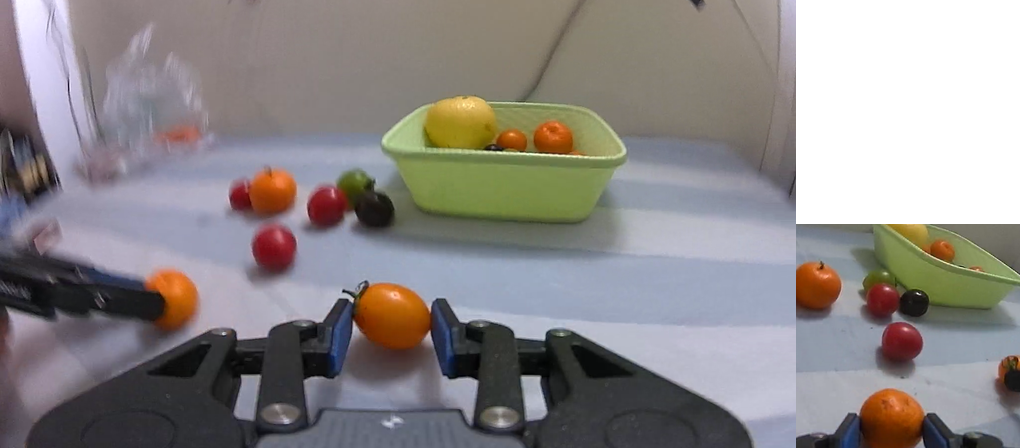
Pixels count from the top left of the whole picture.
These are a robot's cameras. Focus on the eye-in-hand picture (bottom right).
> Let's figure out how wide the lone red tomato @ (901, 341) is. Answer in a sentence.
The breadth of the lone red tomato @ (901, 341) is about 3.1 centimetres.
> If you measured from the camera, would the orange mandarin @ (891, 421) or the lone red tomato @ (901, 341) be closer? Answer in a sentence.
Out of the orange mandarin @ (891, 421) and the lone red tomato @ (901, 341), closest to the camera is the orange mandarin.
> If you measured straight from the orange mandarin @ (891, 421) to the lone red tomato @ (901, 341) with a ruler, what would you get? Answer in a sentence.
The actual distance between the orange mandarin @ (891, 421) and the lone red tomato @ (901, 341) is close to 9.1 centimetres.
